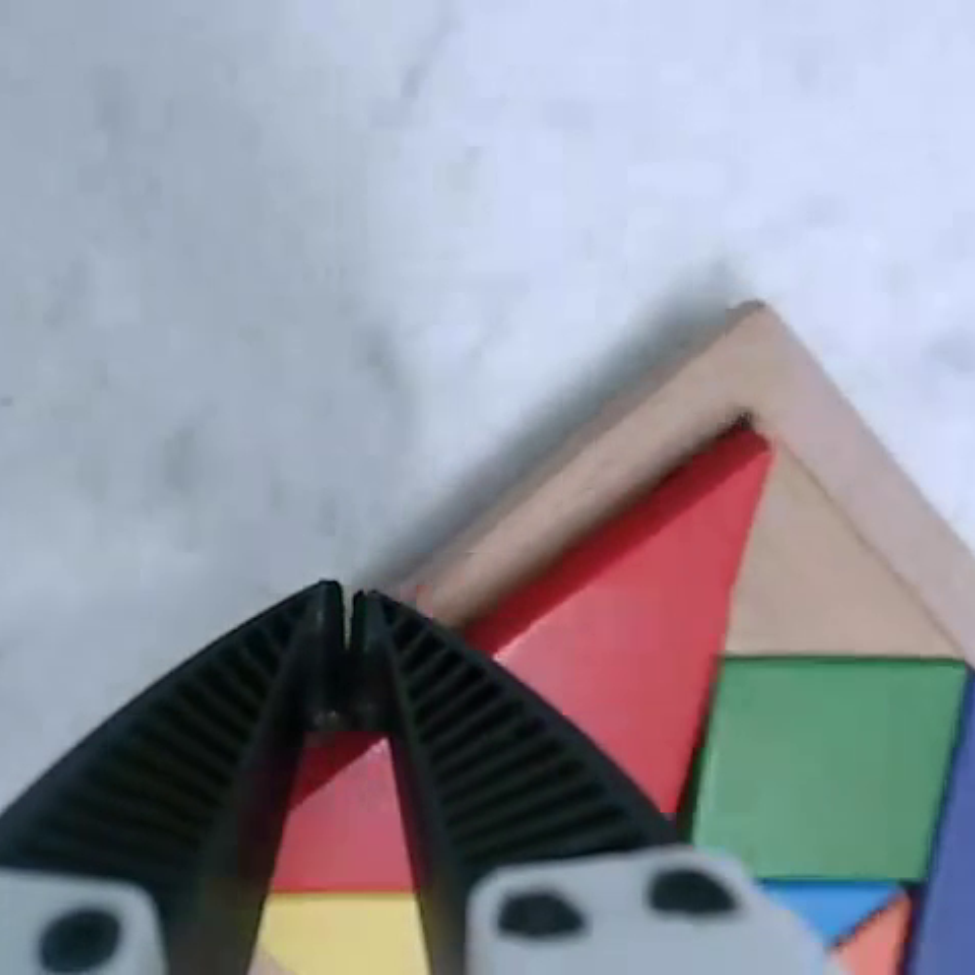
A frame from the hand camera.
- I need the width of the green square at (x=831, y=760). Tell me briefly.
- 3.8 centimetres
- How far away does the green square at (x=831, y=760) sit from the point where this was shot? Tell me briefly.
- Approximately 13.6 centimetres.
